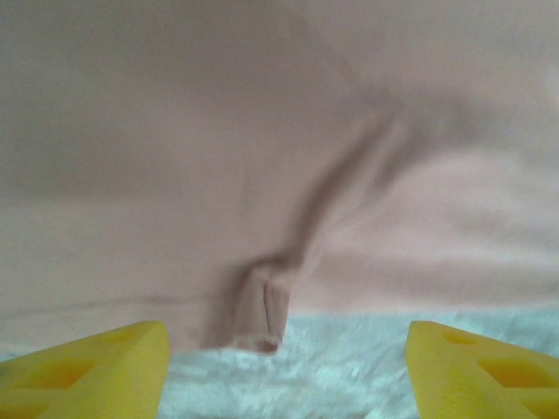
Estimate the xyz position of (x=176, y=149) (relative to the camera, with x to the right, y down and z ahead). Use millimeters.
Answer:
(-39, -23, 131)

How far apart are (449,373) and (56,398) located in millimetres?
73

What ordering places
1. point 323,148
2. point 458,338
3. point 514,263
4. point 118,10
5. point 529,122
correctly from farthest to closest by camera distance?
point 514,263 > point 529,122 > point 323,148 > point 118,10 > point 458,338

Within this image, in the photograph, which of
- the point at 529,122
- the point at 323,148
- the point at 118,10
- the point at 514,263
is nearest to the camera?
the point at 118,10

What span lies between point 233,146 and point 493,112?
116 millimetres

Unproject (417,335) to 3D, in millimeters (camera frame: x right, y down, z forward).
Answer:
(34, 31, 86)

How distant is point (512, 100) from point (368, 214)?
81mm

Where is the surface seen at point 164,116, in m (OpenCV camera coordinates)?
(-0.041, -0.033, 0.125)

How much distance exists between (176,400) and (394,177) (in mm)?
169

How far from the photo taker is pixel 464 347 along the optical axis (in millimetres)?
73

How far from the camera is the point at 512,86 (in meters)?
0.15

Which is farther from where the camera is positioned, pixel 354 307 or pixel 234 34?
pixel 354 307

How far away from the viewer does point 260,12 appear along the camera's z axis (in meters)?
0.11

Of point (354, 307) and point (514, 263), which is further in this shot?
point (514, 263)

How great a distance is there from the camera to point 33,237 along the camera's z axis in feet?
0.43

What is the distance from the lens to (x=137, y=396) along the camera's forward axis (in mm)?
77

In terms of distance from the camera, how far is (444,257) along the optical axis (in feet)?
0.66

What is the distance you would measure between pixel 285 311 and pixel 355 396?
11.3cm

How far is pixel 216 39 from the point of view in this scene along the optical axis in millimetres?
116

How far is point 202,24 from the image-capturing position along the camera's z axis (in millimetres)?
114

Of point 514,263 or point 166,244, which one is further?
point 514,263

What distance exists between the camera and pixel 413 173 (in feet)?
0.53

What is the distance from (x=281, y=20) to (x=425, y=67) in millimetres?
59
